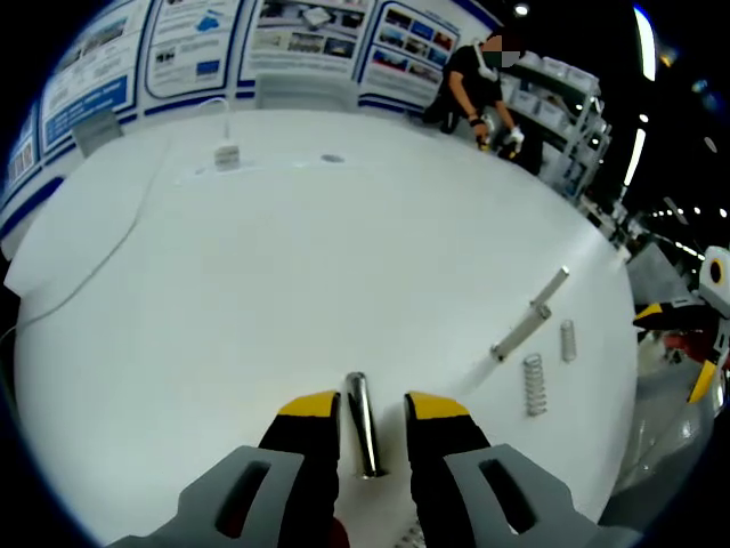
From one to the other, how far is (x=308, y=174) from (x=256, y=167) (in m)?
0.079

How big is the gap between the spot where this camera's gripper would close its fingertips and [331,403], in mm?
32

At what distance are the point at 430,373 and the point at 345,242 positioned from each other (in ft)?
0.436

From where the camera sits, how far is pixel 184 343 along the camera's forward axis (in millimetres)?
114

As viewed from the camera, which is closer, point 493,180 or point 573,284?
point 573,284

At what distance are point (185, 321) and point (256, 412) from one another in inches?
3.02

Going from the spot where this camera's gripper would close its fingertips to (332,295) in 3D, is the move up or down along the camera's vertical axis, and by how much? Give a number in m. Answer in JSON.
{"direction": "up", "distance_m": 0.047}

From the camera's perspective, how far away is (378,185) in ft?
1.055

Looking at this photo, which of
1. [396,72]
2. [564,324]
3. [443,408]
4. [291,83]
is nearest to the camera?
[443,408]

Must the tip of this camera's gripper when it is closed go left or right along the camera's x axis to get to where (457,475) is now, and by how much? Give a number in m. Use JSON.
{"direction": "right", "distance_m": 0.020}

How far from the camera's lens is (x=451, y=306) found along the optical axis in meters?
0.193

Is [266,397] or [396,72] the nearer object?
[266,397]

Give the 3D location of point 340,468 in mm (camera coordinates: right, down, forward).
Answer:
(-14, 95, 94)

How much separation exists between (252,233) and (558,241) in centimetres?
58.0

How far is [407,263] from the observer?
217 millimetres

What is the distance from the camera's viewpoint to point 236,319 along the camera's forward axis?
5.41 inches

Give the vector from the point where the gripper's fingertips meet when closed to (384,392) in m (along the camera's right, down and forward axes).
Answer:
(0.006, 0.007, 0.015)

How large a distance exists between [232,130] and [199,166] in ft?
0.745

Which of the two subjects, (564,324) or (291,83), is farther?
(291,83)

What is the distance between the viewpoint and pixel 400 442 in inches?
4.37

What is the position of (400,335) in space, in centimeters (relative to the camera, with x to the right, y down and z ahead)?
(2.2, 3.8, 16.2)

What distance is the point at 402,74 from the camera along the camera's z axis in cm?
165.4

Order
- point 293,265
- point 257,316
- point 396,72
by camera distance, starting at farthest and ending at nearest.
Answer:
point 396,72 → point 293,265 → point 257,316

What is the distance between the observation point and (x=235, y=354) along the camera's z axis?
122 mm

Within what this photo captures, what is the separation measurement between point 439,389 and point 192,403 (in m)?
0.149

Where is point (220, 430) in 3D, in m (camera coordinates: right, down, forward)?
(-0.077, 0.078, 0.090)

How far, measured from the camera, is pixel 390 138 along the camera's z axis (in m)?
0.588
